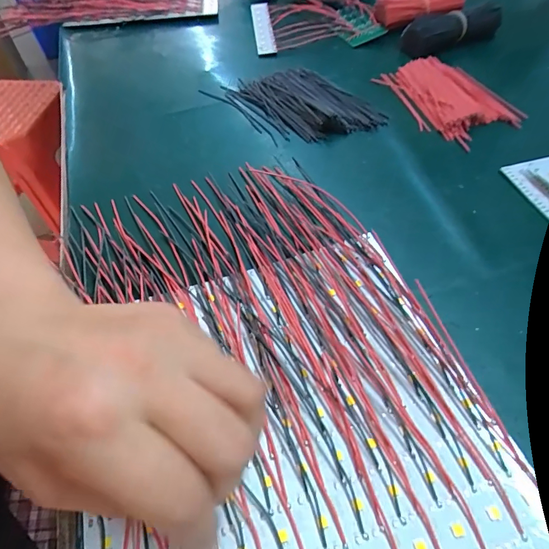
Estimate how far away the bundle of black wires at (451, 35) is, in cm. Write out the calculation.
Edges: (399, 41), (501, 21)
Real size ≈ 12.0 cm
Size in the image = √((501 − 399)² + (41 − 21)²) = 104 px
Focal length ≈ 390 px
Depth = focal length × real size ÷ size in the image = 390 × 12.0 ÷ 104 = 45.0 cm
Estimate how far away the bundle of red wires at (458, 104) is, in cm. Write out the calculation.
Edges: (371, 79), (526, 118)
Real size ≈ 15.8 cm
Size in the image = √((526 − 371)² + (118 − 79)²) = 160 px
Depth = focal length × real size ÷ size in the image = 390 × 15.8 ÷ 160 = 38.5 cm
